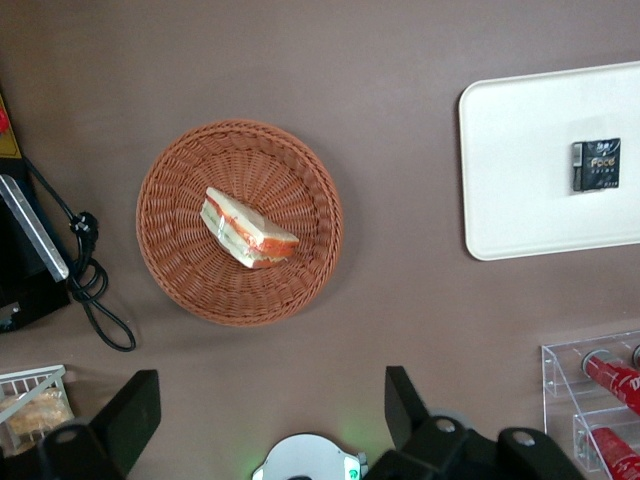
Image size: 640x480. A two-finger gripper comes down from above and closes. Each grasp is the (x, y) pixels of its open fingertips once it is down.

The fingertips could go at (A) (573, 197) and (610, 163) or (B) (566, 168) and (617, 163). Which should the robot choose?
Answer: B

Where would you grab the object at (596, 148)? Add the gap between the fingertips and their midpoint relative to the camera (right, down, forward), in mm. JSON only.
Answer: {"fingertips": [[597, 192], [611, 135]], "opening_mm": 84, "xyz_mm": [422, -121, 577]}

